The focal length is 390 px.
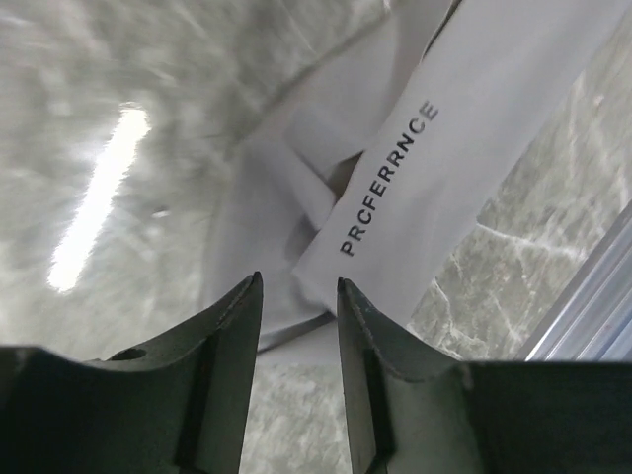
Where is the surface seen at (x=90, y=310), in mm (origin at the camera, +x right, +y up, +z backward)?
(-108, -34, -184)

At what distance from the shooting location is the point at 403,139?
0.189 m

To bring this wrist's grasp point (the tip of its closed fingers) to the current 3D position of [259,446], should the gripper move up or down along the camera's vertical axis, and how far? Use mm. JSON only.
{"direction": "down", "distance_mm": 113}

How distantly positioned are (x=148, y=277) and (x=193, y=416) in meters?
0.131

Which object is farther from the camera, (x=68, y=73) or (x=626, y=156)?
(x=626, y=156)

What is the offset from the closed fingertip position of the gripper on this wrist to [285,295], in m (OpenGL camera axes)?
(-0.010, -0.013, -0.059)

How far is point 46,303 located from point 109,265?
0.034m

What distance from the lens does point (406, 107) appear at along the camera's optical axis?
7.29 inches

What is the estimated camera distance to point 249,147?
6.99 inches

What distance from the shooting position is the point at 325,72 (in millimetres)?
175

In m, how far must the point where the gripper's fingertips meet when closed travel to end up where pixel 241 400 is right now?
0.050

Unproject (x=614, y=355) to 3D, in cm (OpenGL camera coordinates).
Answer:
(23.6, -9.1, -30.0)

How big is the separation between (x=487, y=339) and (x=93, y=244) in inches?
9.60

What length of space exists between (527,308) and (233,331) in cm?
23.3

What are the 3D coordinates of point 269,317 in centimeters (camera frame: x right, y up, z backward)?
(-2.5, -4.2, -21.0)

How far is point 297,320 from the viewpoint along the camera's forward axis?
8.48 inches

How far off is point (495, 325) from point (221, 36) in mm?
237

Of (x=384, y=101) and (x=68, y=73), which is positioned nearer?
(x=68, y=73)

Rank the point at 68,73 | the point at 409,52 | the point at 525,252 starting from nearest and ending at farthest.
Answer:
1. the point at 68,73
2. the point at 409,52
3. the point at 525,252

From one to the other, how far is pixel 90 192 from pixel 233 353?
0.369ft

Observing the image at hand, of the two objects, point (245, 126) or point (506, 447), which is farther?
point (245, 126)

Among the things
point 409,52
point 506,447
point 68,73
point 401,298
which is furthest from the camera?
point 401,298

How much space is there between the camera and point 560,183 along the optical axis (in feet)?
0.762

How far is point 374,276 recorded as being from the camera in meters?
0.211

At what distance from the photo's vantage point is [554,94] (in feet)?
0.658

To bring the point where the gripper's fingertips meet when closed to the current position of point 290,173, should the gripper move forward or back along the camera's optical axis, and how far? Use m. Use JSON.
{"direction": "forward", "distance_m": 0.037}

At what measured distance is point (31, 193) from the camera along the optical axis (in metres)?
0.161
